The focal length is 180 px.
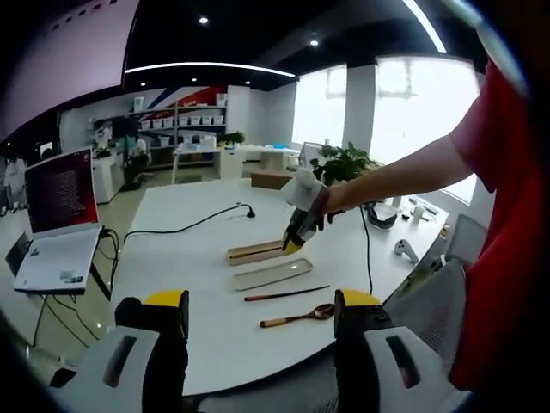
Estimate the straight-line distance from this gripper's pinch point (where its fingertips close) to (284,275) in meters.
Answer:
0.379

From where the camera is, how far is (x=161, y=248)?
521 mm

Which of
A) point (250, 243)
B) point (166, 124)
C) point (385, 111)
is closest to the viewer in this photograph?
point (250, 243)

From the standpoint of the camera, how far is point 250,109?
212.59 inches

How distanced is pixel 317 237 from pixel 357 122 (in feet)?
9.692

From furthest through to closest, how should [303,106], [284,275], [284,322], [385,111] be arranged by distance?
[303,106] > [385,111] > [284,275] > [284,322]

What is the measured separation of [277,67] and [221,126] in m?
2.516

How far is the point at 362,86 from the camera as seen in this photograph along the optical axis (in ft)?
7.823

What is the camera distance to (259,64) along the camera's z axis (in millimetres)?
3719

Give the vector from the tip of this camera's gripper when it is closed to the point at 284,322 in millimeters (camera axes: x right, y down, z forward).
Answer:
(34, 193, 211)

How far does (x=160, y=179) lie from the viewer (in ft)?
12.826

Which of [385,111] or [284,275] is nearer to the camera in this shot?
[284,275]

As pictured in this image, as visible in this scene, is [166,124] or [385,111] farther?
[166,124]

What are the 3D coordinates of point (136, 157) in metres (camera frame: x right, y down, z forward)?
(-3.228, -1.249, 3.416)

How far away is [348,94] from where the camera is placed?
8.865 ft

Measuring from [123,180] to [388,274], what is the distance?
4945mm

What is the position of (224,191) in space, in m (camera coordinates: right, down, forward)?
(-0.264, -0.101, 1.053)

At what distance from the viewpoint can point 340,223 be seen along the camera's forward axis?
791 millimetres

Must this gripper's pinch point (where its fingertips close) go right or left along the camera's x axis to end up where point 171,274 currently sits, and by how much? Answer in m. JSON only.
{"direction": "left", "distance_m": 0.268}

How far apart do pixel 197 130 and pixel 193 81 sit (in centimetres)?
178.6

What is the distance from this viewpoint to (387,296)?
39.0 cm

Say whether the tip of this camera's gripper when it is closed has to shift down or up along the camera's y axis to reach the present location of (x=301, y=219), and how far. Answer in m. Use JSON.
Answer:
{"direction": "up", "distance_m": 0.026}

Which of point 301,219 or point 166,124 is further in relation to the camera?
point 166,124

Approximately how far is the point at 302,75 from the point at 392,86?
9.064 feet

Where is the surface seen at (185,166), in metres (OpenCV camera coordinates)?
(-2.421, -1.211, 4.751)

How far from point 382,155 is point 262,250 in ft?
9.217

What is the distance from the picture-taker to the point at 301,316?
1.145 ft
